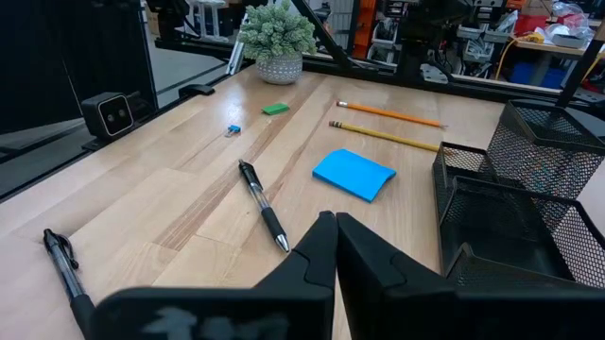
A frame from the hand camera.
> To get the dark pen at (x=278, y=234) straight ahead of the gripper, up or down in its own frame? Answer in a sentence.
For pointing at the dark pen at (x=278, y=234), the required vertical shift in the tool frame is down.
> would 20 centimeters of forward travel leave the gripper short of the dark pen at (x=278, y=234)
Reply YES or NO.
NO
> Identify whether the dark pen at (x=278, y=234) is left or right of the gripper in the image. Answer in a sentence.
With respect to the fingers, the dark pen at (x=278, y=234) is located on the left.
